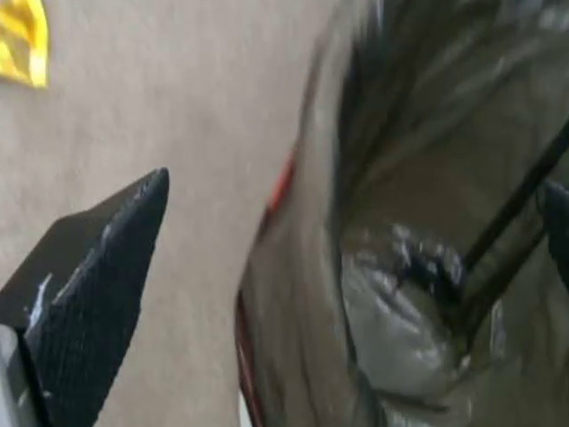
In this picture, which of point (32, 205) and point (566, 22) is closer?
point (566, 22)

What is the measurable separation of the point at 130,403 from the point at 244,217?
0.139 meters

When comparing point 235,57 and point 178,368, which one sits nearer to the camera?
point 178,368

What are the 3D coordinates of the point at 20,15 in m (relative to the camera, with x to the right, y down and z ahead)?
(-0.221, -0.125, 0.366)

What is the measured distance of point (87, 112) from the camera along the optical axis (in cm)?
36.5

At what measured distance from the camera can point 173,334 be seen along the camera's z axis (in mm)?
331

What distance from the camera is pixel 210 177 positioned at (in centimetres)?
38.2

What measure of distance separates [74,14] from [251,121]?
0.566 ft

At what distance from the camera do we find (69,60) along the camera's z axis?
375 mm

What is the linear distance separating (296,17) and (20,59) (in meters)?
0.265

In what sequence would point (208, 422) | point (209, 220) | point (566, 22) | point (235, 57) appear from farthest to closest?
1. point (235, 57)
2. point (209, 220)
3. point (208, 422)
4. point (566, 22)

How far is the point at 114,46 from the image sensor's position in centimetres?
39.3

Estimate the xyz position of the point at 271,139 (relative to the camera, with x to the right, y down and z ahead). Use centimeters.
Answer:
(-1.2, -5.2, 41.6)

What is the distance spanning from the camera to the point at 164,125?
0.385m

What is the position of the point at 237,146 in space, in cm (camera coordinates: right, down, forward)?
(-4.2, -4.6, 40.0)

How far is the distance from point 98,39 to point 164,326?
0.669 feet

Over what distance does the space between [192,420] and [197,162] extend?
0.157m

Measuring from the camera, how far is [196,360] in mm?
330

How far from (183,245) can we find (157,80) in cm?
12.1

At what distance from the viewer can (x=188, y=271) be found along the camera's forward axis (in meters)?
0.350

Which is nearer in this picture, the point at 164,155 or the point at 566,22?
the point at 566,22

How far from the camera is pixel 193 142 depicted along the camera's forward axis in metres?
0.388

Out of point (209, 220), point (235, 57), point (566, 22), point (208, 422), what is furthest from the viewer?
point (235, 57)
